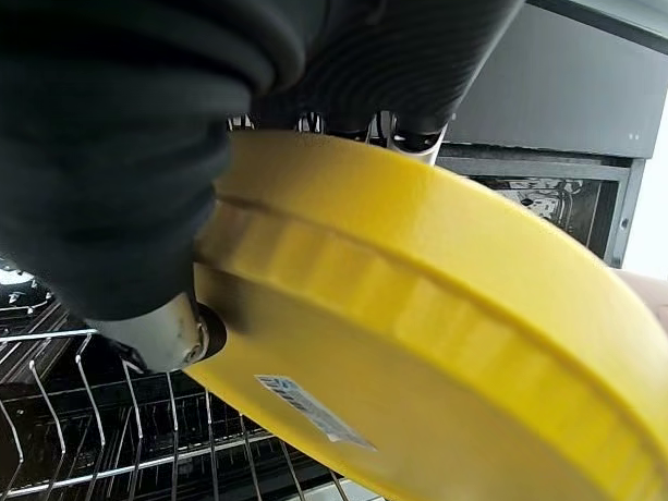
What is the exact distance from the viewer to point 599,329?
8.6 centimetres

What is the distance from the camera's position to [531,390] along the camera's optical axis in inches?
3.25

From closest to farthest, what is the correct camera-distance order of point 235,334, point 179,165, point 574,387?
point 179,165
point 574,387
point 235,334

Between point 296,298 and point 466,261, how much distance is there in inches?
1.70

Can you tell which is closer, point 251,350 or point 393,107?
point 393,107

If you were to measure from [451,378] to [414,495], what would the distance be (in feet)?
0.52

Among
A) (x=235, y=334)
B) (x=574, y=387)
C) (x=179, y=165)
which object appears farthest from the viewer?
(x=235, y=334)

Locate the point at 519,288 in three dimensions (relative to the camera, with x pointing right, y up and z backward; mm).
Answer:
(43, -9, -84)

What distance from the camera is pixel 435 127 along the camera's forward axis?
106mm

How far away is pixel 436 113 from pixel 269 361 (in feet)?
0.36

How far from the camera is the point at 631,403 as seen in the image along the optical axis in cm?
8.3

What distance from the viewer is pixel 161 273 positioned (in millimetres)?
69

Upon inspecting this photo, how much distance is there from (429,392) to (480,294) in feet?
0.13

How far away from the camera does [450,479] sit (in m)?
0.16

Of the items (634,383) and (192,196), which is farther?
(634,383)

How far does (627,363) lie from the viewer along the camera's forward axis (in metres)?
0.09

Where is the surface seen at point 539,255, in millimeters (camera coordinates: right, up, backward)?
(51, -1, -89)

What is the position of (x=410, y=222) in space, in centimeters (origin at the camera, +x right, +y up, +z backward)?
(1.8, 0.7, -8.6)

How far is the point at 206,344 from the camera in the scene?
0.363ft

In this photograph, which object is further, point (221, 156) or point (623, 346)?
point (623, 346)

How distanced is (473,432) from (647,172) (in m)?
0.47

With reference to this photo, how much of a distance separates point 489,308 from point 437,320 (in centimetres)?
1.2

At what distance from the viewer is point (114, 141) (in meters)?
0.05
